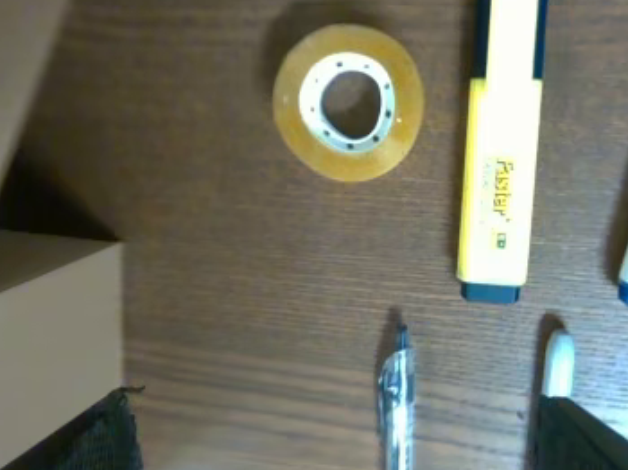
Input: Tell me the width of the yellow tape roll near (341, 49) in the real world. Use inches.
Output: 2.2 in, roughly.
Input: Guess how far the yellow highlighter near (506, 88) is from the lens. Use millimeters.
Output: About 204 mm.
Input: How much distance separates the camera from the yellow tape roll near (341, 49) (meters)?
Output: Depth: 0.208 m.
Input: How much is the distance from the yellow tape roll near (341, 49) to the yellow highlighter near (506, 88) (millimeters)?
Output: About 60 mm apart.
